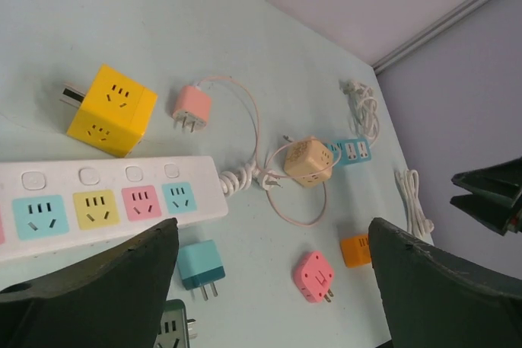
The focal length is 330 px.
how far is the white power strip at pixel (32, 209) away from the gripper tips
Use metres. 0.220
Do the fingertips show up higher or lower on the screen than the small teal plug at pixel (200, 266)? higher
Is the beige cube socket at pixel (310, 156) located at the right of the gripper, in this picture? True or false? true
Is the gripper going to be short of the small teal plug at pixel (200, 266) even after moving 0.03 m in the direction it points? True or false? true
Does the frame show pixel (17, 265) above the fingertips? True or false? false
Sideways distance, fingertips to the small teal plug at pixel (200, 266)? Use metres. left by 0.077
